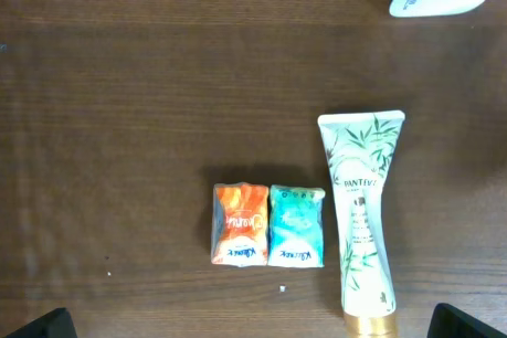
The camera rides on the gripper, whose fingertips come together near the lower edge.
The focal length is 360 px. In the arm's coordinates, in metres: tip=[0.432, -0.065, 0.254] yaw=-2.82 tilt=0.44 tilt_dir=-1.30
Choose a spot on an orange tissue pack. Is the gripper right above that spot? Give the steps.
Orange tissue pack: at (240, 211)
Where the gripper would land: (247, 231)
Error right in the picture ≈ -0.006 m
Error up in the picture ≈ 0.019 m
Picture right, in the arm's axes = (cos(yaw), sin(yaw)) = (cos(-2.82), sin(-2.82)) = (-0.949, -0.316)
Picture up, in the arm's axes = (-sin(yaw), cos(yaw)) = (0.316, -0.949)
Move = error right × picture right + error up × picture up = -0.006 × (-0.949, -0.316) + 0.019 × (0.316, -0.949) = (0.012, -0.016) m
Goal = tip + move = (0.432, -0.065) + (0.012, -0.016) = (0.444, -0.081) m
Distance to move = √(0.012² + (-0.016)²) = 0.02000 m
Lined up (within 0.02 m)? 0.02000 ≥ 0.02, so no
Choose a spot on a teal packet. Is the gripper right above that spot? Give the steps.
Teal packet: at (296, 202)
Where the gripper would land: (247, 231)
Error right in the picture ≈ 0.044 m
Error up in the picture ≈ 0.028 m
Picture right, in the arm's axes = (cos(yaw), sin(yaw)) = (cos(-2.82), sin(-2.82)) = (-0.949, -0.316)
Picture up, in the arm's axes = (-sin(yaw), cos(yaw)) = (0.316, -0.949)
Move = error right × picture right + error up × picture up = 0.044 × (-0.949, -0.316) + 0.028 × (0.316, -0.949) = (-0.033, -0.040) m
Goal = tip + move = (0.432, -0.065) + (-0.033, -0.040) = (0.399, -0.105) m
Distance to move = √((-0.033)² + (-0.040)²) = 0.052 m
Lined up (within 0.02 m)? 0.052 ≥ 0.02, so no
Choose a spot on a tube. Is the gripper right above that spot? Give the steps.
Tube: at (360, 134)
Where the gripper would land: (247, 231)
Error right in the picture ≈ 0.101 m
Error up in the picture ≈ 0.090 m
Picture right, in the arm's axes = (cos(yaw), sin(yaw)) = (cos(-2.82), sin(-2.82)) = (-0.949, -0.316)
Picture up, in the arm's axes = (-sin(yaw), cos(yaw)) = (0.316, -0.949)
Move = error right × picture right + error up × picture up = 0.101 × (-0.949, -0.316) + 0.090 × (0.316, -0.949) = (-0.067, -0.117) m
Goal = tip + move = (0.432, -0.065) + (-0.067, -0.117) = (0.365, -0.182) m
Distance to move = √((-0.067)² + (-0.117)²) = 0.135 m
Lined up (within 0.02 m)? 0.135 ≥ 0.02, so no
